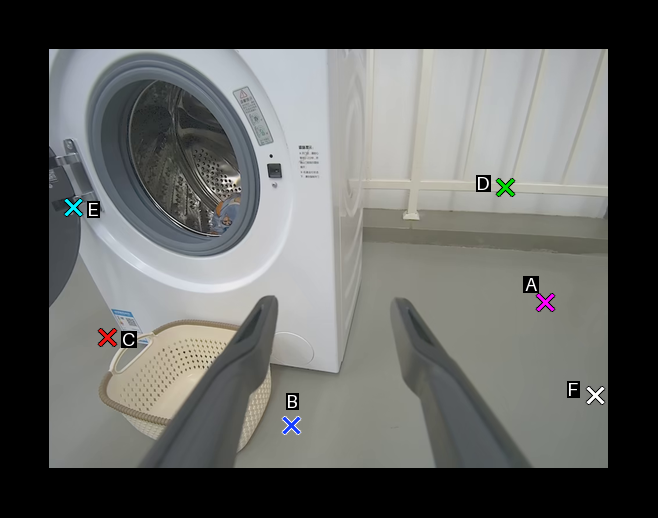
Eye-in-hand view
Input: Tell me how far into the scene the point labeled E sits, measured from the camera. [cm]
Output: 50.3 centimeters
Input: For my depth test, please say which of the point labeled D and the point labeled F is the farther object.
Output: the point labeled D
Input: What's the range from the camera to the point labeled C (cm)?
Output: 78.1 centimeters
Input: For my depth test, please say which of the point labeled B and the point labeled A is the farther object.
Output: the point labeled A
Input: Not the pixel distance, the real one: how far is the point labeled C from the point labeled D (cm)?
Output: 138.5 centimeters
